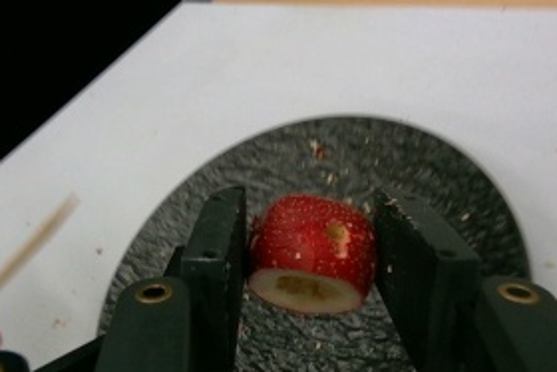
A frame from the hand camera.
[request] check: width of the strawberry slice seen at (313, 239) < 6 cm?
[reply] Yes.
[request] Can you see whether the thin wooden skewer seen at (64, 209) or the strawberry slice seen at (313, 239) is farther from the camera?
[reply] The thin wooden skewer.
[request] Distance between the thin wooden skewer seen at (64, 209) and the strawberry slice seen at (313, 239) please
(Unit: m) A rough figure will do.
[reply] 0.33 m.
